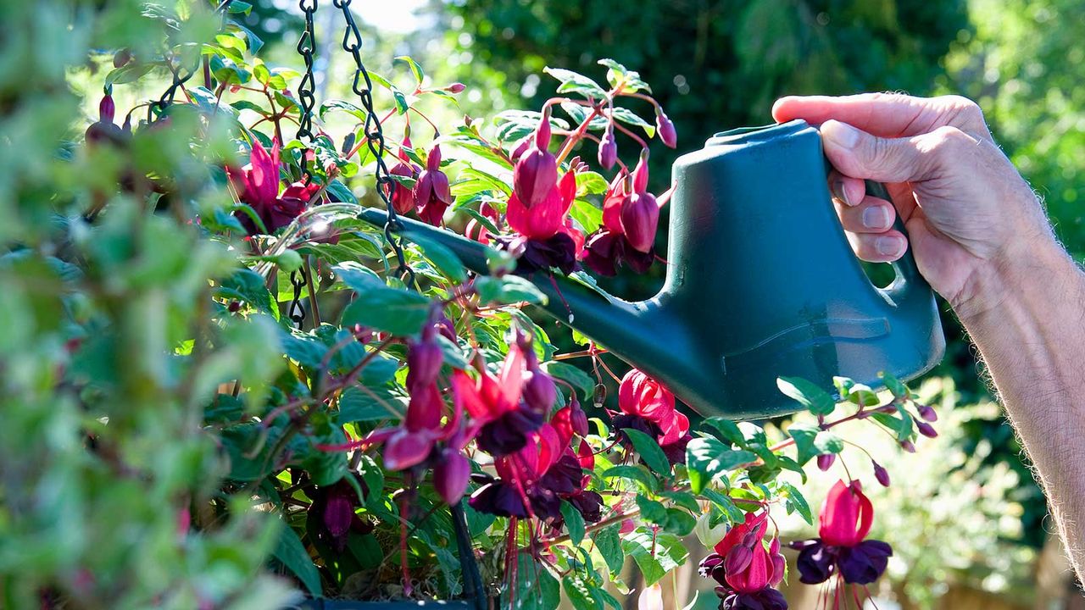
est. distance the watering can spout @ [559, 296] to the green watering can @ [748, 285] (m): 0.138
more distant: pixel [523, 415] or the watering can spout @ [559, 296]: watering can spout @ [559, 296]
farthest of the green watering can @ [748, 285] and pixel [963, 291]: pixel [963, 291]
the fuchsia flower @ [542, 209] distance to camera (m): 0.817
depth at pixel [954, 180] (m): 1.135
